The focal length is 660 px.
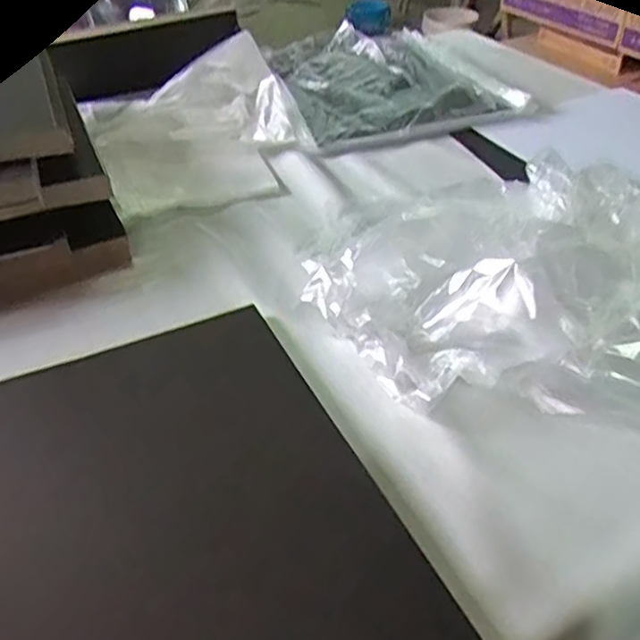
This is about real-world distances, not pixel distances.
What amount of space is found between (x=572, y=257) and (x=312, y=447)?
39.1cm

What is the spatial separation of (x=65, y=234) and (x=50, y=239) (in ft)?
0.062

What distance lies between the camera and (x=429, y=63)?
1275 mm

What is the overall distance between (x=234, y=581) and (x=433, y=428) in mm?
229

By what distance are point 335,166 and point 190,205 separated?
240 millimetres

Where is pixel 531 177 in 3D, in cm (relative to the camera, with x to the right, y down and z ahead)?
(30.1, -20.3, 93.4)

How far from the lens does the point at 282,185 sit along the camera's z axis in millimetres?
1002

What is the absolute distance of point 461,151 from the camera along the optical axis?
1.074 m

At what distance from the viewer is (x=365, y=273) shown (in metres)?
0.741

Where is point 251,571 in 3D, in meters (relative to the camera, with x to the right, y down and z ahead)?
(-0.060, 0.222, 0.581)

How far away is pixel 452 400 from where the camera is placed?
65.8 centimetres

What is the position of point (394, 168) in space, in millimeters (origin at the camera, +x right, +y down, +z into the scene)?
(119, -242, 1049)

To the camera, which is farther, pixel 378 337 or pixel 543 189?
pixel 543 189

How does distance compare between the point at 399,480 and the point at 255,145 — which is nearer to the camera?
the point at 399,480

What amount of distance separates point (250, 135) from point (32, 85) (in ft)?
1.141

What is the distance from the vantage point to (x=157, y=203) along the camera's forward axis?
0.949 meters

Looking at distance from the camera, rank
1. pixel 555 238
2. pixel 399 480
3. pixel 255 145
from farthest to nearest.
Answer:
pixel 255 145 → pixel 555 238 → pixel 399 480

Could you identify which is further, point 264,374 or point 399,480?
point 264,374

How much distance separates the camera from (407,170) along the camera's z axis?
3.420 feet

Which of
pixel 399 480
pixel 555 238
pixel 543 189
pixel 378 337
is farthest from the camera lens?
pixel 543 189

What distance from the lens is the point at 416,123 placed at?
43.52 inches

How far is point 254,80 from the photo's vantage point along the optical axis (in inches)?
44.44

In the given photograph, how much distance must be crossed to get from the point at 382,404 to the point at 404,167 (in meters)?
0.517
